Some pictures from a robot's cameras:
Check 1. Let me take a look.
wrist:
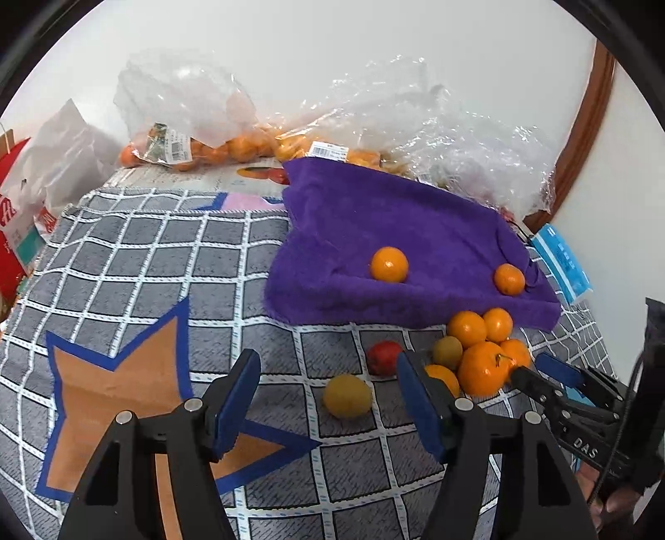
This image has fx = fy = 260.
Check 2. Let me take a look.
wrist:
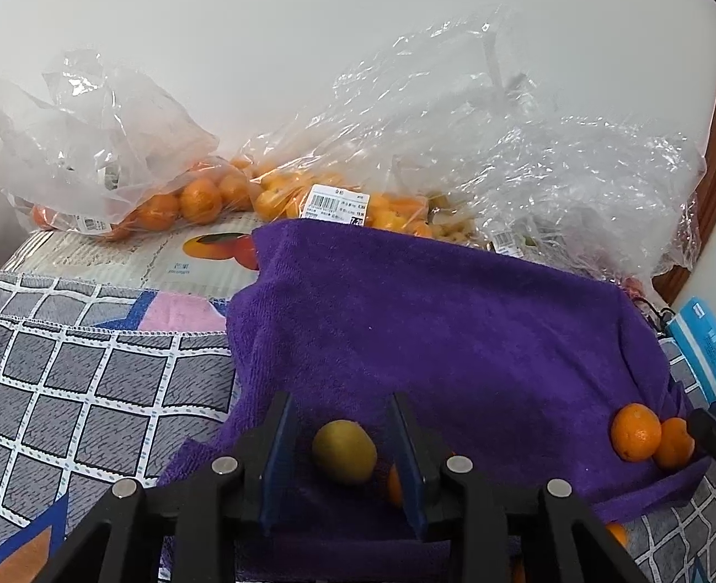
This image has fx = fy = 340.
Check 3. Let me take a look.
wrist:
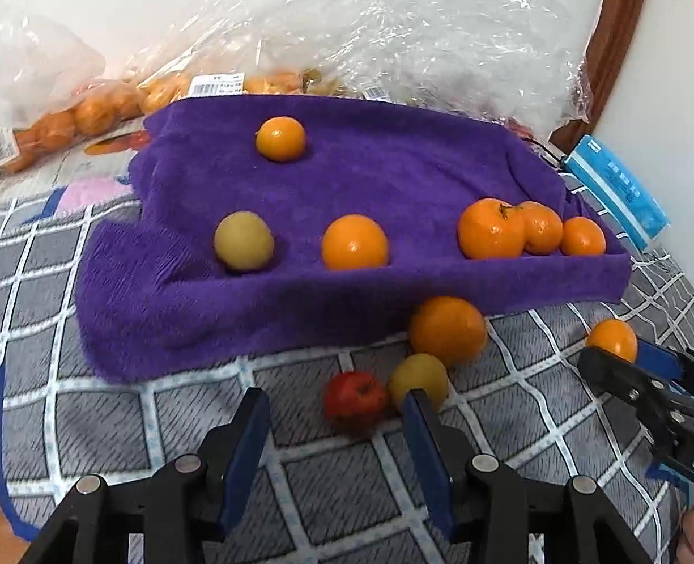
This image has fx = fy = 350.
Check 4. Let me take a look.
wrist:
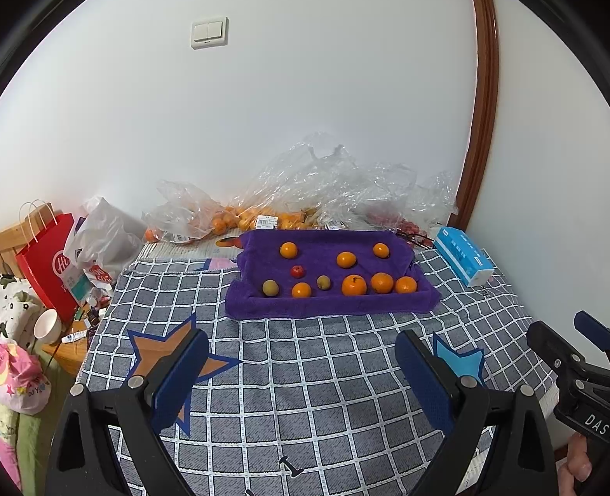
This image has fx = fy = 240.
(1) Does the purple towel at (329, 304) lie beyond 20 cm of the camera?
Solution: yes
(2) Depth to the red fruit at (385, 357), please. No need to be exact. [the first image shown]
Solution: The depth is 15 cm.
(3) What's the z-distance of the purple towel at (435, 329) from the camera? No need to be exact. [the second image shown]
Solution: It's roughly 22 cm from the lens.
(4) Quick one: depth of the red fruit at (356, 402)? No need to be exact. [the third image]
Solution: It's about 11 cm away.
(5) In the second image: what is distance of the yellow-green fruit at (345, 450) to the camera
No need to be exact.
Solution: The yellow-green fruit at (345, 450) sits about 12 cm away.
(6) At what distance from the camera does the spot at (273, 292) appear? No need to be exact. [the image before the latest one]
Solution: Around 12 cm.
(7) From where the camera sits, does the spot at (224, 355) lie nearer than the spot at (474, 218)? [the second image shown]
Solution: yes
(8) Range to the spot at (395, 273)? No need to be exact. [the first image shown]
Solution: Around 19 cm.
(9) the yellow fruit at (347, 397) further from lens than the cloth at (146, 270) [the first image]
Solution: no
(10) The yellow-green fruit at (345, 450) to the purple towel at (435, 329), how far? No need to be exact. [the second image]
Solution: Straight line: 12 cm.
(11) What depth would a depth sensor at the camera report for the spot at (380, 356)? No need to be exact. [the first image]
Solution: About 15 cm from the camera.
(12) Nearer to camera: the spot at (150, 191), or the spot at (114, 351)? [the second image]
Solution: I'd say the spot at (114, 351).
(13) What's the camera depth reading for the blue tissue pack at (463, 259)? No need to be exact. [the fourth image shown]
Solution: I'd estimate 45 cm.
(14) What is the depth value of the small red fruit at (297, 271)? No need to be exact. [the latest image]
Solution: It's roughly 43 cm from the lens.
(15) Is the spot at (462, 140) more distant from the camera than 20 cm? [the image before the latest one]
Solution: yes
